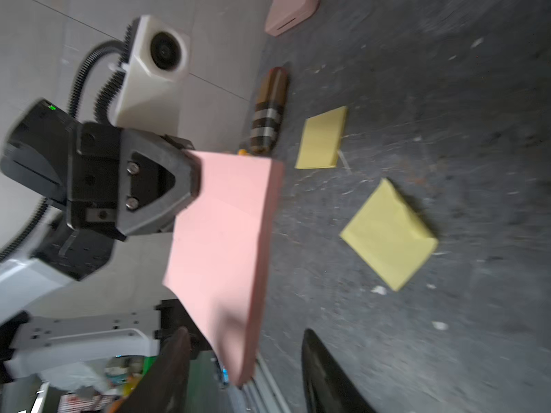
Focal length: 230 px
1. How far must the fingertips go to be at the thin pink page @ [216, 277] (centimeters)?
Around 2.7cm, I'd say.
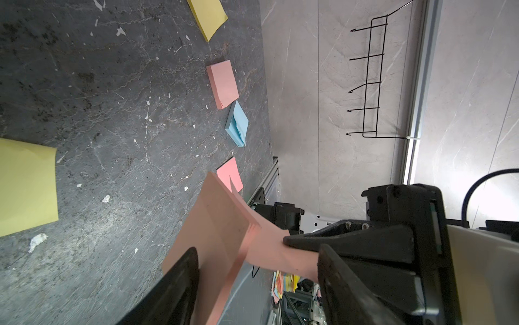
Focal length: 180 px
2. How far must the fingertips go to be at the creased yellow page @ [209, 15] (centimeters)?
Around 37.6cm, I'd say.
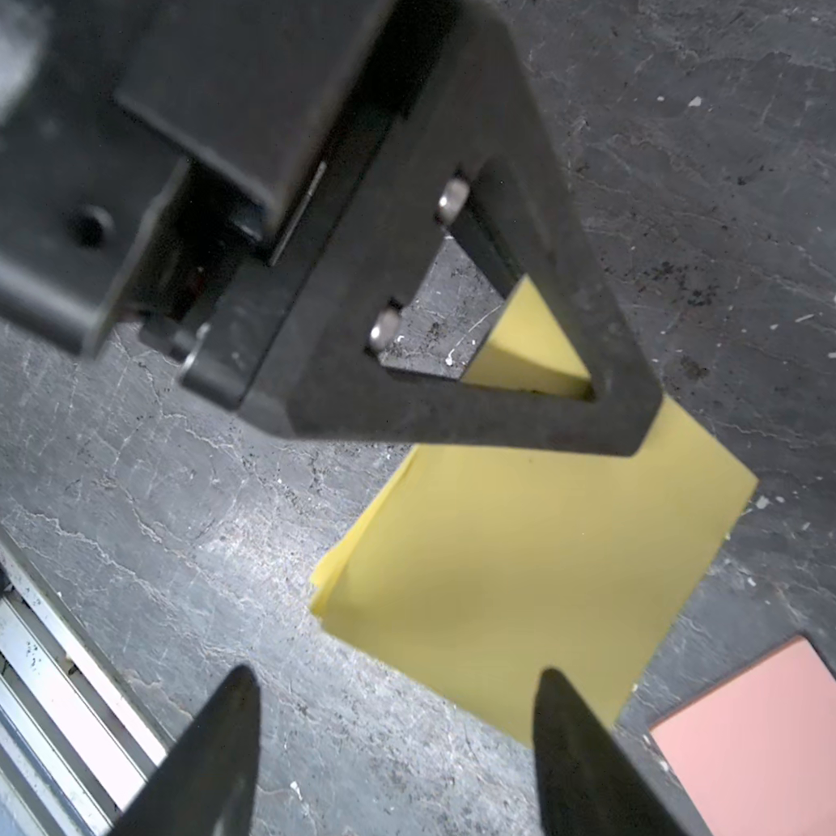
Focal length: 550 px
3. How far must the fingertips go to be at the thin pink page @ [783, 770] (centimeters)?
Around 23.7cm, I'd say.
